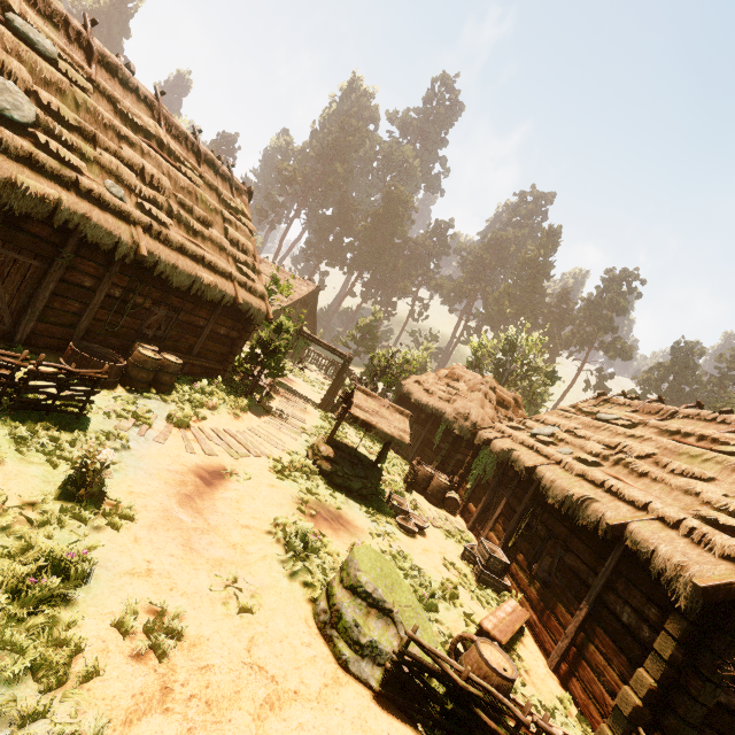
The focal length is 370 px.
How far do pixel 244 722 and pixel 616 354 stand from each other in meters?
65.4

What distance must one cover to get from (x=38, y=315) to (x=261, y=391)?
9443 mm

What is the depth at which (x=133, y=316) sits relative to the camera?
11.0 meters

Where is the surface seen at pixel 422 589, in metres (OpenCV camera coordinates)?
(1.14, 4.63, 7.66)

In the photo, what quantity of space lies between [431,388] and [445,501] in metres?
7.26

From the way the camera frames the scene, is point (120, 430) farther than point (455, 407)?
No

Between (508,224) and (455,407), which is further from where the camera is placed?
(508,224)

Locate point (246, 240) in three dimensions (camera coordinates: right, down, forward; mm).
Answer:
(-5046, -5285, 15305)

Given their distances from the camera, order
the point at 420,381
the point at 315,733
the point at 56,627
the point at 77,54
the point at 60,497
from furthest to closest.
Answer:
the point at 420,381
the point at 77,54
the point at 60,497
the point at 315,733
the point at 56,627

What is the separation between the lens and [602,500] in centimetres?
885

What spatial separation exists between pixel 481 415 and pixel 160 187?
1591 centimetres

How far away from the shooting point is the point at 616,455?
10836mm

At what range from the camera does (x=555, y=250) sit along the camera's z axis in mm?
60938

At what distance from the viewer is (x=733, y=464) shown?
28.4ft

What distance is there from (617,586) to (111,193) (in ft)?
48.3

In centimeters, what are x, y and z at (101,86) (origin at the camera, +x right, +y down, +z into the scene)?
(-722, -762, 998)

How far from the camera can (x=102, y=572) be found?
459 cm

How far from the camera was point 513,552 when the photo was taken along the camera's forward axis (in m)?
11.2

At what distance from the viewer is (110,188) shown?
9289 millimetres

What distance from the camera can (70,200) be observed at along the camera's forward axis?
8188 millimetres

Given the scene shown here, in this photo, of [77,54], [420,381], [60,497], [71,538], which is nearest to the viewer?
[71,538]

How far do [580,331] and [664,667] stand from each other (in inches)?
2452

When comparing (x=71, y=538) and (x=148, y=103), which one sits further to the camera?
(x=148, y=103)
